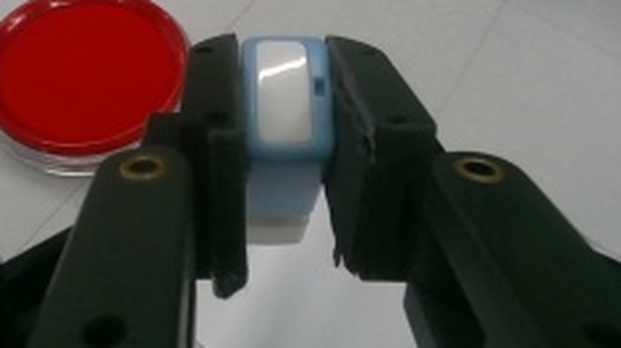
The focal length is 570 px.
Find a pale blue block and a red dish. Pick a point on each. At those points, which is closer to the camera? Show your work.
Pale blue block: pixel (284, 105), depth ≈ 10.2 cm
Red dish: pixel (79, 71), depth ≈ 20.7 cm
Depths: 10.2 < 20.7
Answer: pale blue block
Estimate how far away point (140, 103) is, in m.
0.201
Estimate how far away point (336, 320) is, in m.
0.181
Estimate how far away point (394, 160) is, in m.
0.084
